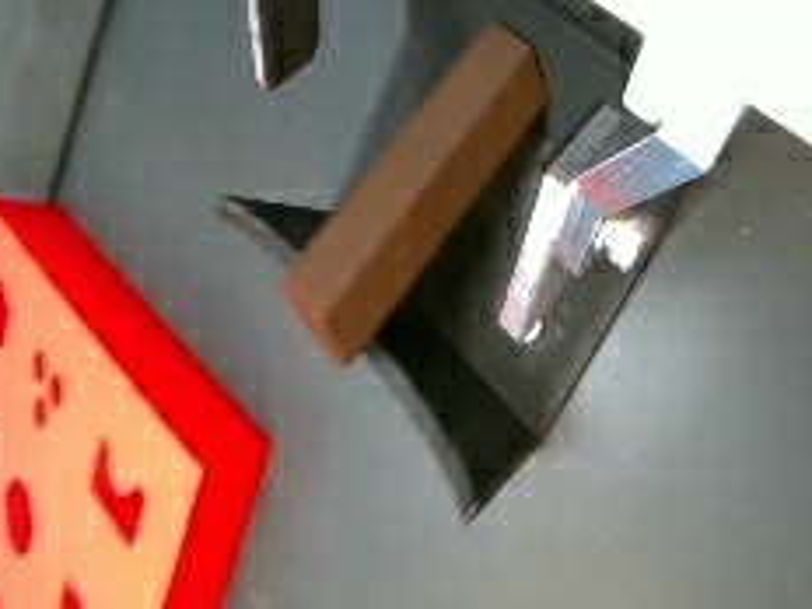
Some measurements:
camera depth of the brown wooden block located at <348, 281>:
16.4 centimeters
